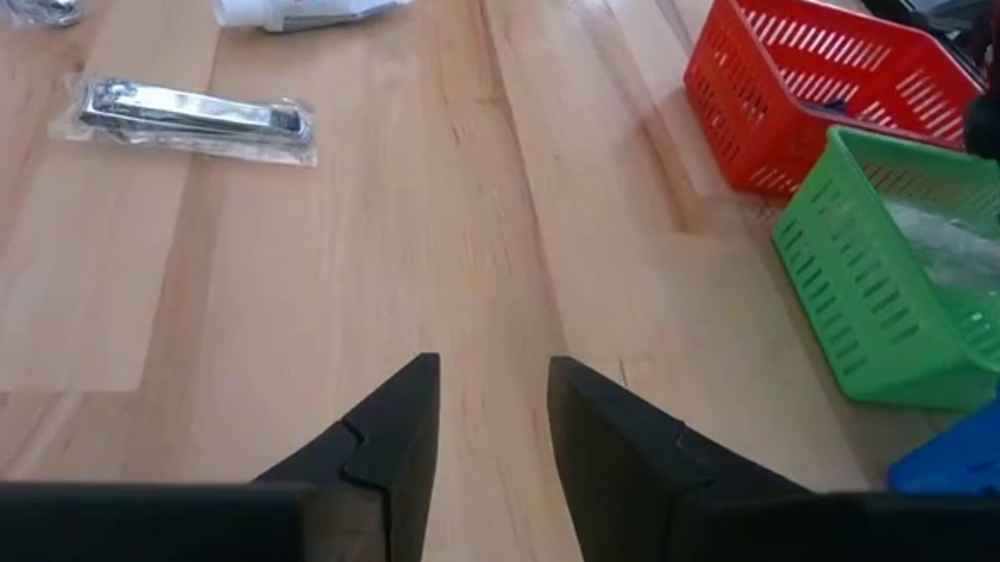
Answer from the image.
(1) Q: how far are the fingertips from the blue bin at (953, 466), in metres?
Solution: Around 0.173 m
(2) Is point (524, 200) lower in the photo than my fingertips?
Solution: No
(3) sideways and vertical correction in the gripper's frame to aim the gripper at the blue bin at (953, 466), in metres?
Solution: Right by 0.153 m, down by 0.064 m
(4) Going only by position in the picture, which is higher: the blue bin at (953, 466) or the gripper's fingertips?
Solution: The gripper's fingertips
